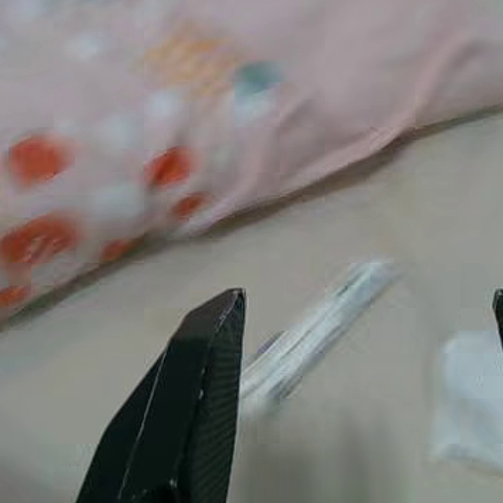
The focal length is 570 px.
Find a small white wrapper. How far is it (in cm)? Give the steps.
Pixel: (312, 331)
Edges: (296, 322), (327, 351)
Size in the image = sqrt((327 - 296)**2 + (351 - 322)**2) = 42 px
Actual size ~ 3.0 cm
Depth = focal length * actual size / size in the image = 570 * 3.0 / 42 = 40.7 cm
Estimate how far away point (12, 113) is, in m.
0.317
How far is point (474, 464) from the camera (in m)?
0.352
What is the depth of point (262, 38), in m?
0.393
